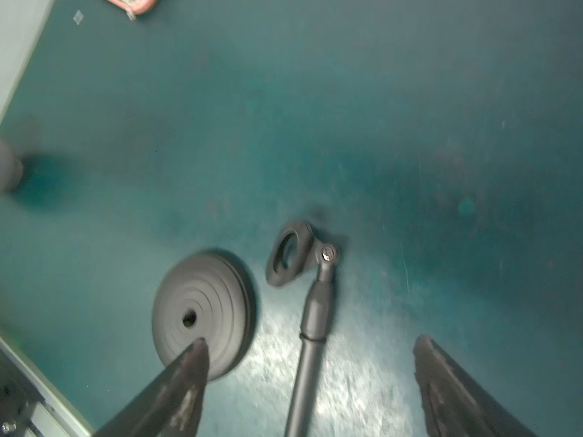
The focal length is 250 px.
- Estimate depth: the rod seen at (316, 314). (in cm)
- The camera is 21.0 centimeters from the rod seen at (316, 314).
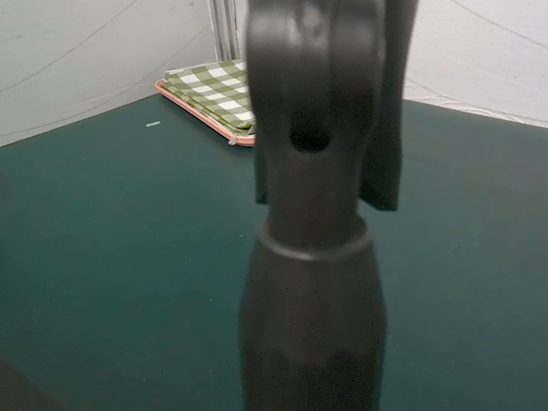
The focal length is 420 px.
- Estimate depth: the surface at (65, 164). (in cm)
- The camera is 50.6 centimeters from the surface at (65, 164).
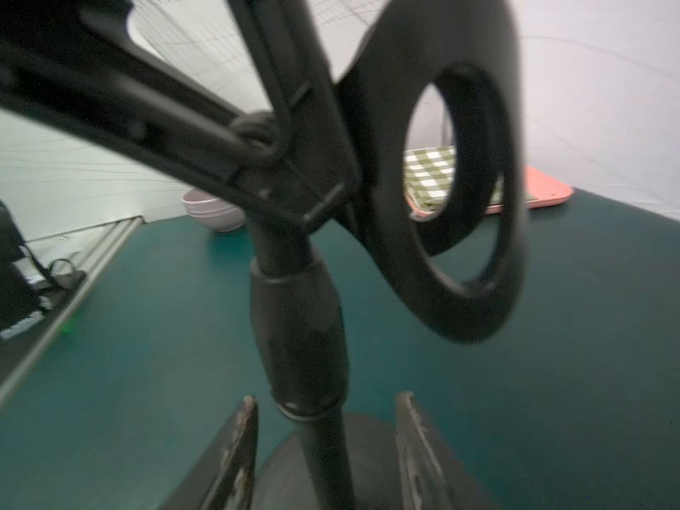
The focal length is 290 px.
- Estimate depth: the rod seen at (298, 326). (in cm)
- The camera is 6.8 centimeters from the rod seen at (298, 326).
